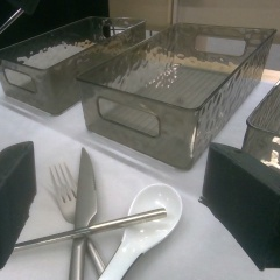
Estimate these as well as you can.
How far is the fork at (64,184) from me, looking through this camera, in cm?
26cm
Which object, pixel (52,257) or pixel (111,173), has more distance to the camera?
pixel (111,173)
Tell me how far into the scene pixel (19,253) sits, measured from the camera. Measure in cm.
20cm
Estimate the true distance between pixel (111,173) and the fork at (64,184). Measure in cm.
5cm
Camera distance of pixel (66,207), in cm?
24cm
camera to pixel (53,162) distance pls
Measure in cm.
29cm
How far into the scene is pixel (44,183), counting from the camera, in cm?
26cm
